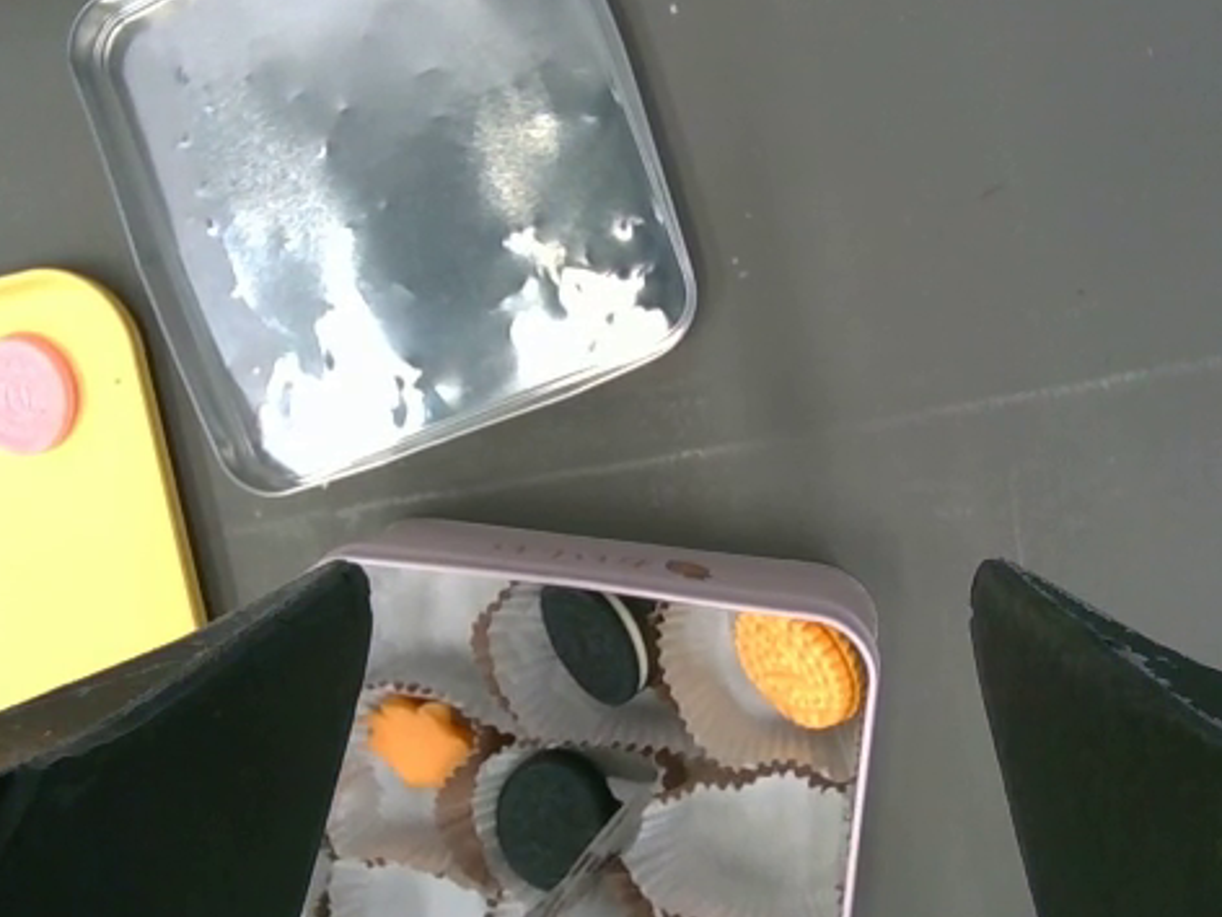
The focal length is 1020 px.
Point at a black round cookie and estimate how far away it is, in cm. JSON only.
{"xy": [557, 799], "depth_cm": 32.4}
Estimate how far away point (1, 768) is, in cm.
7.4
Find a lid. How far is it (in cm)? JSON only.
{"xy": [368, 117], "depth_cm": 34.9}
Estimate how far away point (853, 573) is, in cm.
34.1
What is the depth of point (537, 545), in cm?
33.8
